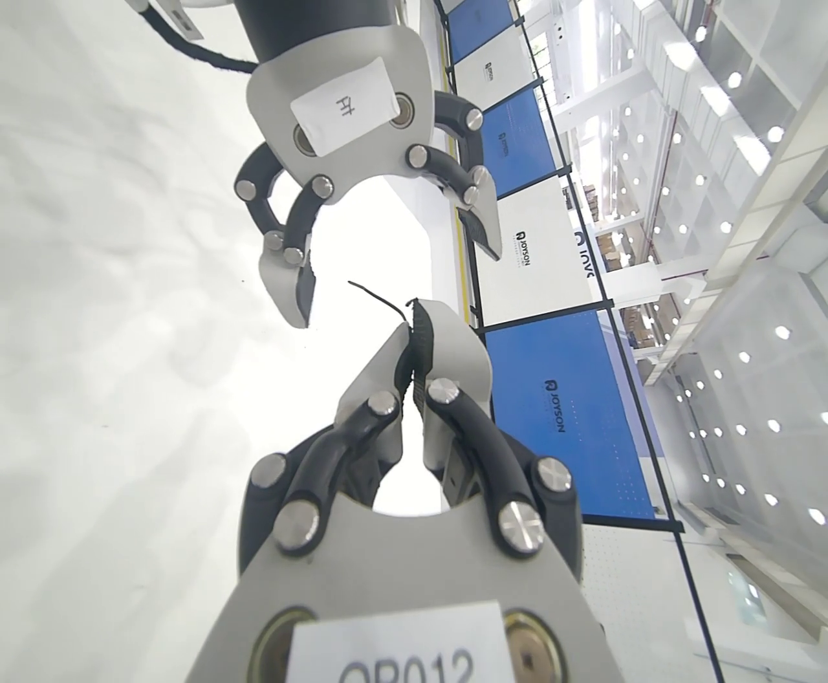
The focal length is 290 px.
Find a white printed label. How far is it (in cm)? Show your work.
Position in the image: (341, 107)
Edge pixels: (303, 130), (391, 84)
Size in pixels = √((391 - 303)² + (130 - 84)²) = 99 px
Physical size ≈ 3.9 cm
Depth = focal length · physical size / size in pixels = 290 · 3.9 / 99 = 11.4 cm
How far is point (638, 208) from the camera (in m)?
4.791
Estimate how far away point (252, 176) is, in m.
0.129
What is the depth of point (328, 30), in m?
0.103
